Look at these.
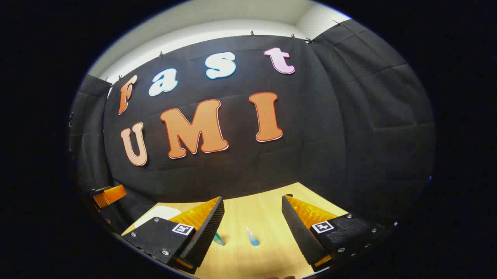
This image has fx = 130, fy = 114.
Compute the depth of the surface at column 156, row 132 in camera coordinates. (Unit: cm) 58.5 cm
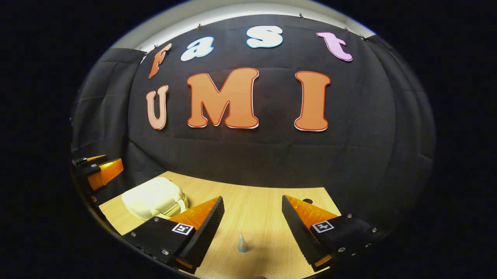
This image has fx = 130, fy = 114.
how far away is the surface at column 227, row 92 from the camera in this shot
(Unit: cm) 51.3 cm
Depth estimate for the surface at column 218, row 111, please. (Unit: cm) 55.2 cm
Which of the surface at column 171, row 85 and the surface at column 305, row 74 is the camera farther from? the surface at column 171, row 85
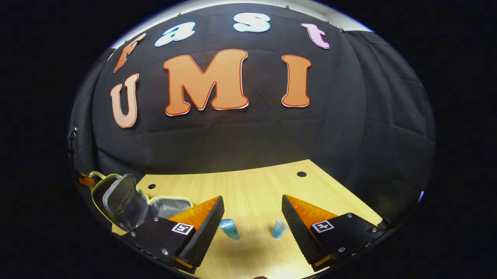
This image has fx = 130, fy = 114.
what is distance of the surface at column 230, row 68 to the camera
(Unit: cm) 42.0 cm
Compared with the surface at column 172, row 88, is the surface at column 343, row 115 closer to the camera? no
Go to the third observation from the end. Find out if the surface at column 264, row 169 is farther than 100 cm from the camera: no
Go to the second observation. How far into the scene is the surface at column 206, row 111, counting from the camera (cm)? 56.5 cm
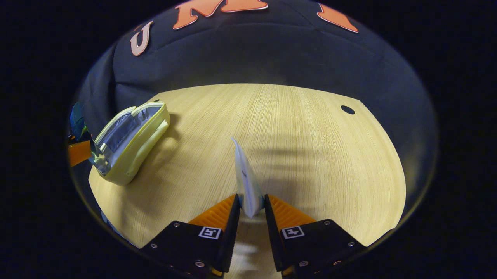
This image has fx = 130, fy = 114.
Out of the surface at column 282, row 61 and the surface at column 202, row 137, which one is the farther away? the surface at column 282, row 61
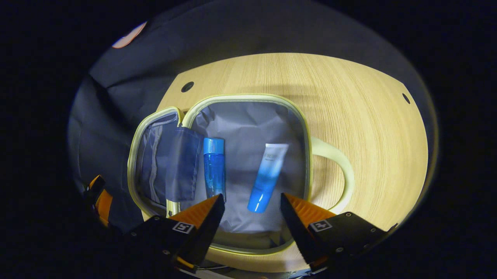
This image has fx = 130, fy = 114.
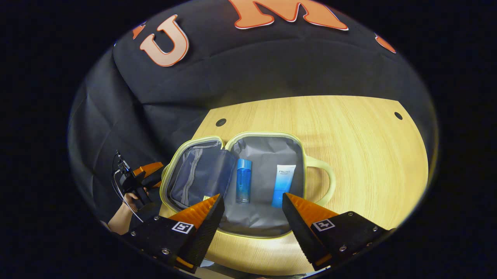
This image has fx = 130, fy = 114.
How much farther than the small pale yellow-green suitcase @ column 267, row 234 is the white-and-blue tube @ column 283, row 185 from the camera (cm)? 7.7 cm
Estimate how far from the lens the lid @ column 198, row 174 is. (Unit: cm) 36.6 cm
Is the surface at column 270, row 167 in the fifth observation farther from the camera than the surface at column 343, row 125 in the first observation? no
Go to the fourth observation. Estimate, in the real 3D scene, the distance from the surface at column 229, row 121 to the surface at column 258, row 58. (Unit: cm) 29.9 cm
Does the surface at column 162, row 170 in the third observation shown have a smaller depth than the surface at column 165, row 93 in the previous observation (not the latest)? no
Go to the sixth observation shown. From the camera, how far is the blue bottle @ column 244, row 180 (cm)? 31.4 cm
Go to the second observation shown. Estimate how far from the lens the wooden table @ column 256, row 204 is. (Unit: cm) 50.8 cm
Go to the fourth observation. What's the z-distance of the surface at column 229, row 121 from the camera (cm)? 30.6 cm
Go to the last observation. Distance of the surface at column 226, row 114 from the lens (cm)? 61.4 cm
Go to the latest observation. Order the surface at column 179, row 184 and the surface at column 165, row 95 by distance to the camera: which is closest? the surface at column 179, row 184
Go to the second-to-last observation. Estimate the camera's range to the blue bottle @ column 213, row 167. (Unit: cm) 21.5 cm
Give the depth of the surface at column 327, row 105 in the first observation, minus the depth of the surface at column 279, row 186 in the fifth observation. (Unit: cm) 46.5 cm
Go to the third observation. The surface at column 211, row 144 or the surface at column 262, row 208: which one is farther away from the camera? the surface at column 211, row 144
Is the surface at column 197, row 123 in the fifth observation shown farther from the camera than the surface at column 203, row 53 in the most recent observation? no
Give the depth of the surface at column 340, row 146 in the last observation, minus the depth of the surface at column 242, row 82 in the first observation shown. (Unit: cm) -32.4 cm
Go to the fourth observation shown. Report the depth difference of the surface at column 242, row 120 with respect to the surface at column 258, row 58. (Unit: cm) -4.6 cm
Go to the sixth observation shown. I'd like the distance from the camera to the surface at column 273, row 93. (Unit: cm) 49.3 cm
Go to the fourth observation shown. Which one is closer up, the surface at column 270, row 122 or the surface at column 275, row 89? the surface at column 270, row 122
